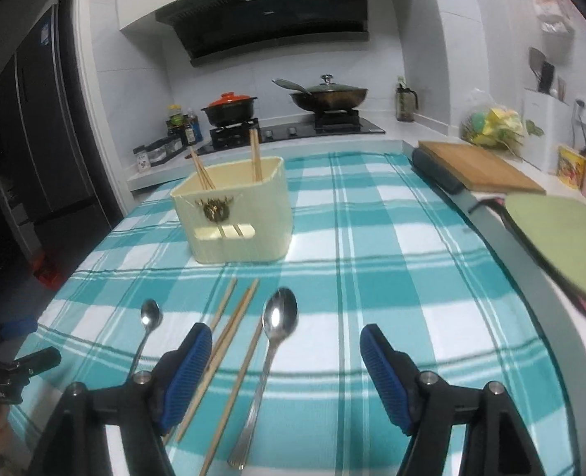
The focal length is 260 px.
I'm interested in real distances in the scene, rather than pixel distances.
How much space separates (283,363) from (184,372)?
179 millimetres

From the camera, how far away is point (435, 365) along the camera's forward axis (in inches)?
7.75

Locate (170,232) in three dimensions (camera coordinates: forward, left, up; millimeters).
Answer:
(511, 268, 17)

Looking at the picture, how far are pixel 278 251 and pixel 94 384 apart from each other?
32.6cm

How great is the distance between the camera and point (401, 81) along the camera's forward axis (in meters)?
1.011

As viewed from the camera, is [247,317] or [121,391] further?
[247,317]

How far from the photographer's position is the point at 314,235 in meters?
0.418

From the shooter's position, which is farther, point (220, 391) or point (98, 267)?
point (98, 267)

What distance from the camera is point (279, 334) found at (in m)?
0.254

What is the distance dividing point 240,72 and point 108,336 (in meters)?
1.305

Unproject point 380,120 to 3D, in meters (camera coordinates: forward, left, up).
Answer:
(1.087, -0.426, 0.577)

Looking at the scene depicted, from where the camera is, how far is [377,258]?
13.63 inches

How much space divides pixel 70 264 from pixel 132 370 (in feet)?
4.764

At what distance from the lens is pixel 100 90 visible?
2.091ft

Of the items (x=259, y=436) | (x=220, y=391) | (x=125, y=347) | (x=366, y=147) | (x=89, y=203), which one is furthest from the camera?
(x=89, y=203)

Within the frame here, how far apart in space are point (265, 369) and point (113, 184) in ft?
3.084

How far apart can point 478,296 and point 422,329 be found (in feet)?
0.326

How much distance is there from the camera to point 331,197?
527 millimetres

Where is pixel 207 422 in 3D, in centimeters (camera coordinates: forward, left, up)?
(18.0, 7.9, -17.0)

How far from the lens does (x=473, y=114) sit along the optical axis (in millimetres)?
603

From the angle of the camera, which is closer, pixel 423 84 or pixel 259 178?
pixel 259 178

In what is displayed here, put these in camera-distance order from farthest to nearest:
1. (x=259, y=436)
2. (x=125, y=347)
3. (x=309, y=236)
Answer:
(x=309, y=236)
(x=125, y=347)
(x=259, y=436)

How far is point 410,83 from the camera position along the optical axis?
0.991m
